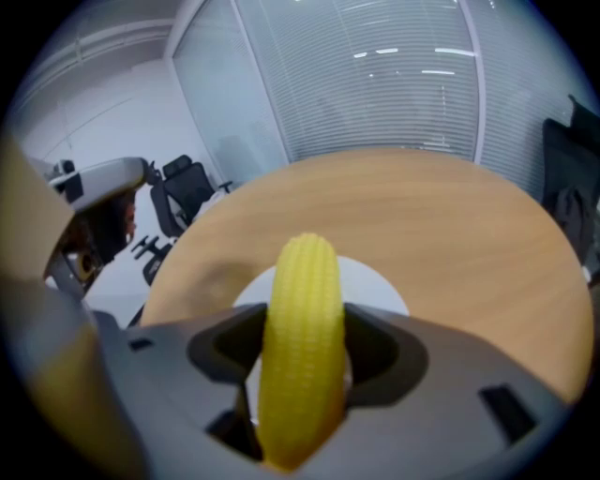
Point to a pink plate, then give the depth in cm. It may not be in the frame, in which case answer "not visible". not visible
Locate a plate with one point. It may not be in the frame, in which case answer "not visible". (x=377, y=280)
